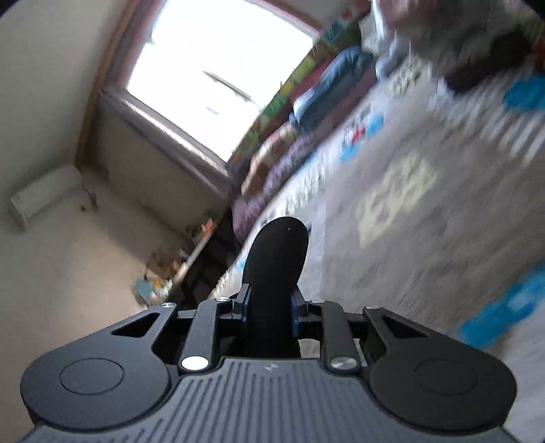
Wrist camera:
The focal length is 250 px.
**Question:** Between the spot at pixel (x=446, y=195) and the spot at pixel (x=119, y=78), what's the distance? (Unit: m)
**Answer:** Around 2.43 m, point to point.

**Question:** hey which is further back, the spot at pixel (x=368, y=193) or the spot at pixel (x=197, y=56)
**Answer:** The spot at pixel (x=197, y=56) is further.

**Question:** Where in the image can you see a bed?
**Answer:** (x=425, y=221)

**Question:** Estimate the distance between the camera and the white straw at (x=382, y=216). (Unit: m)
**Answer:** The camera can't see the white straw from here.

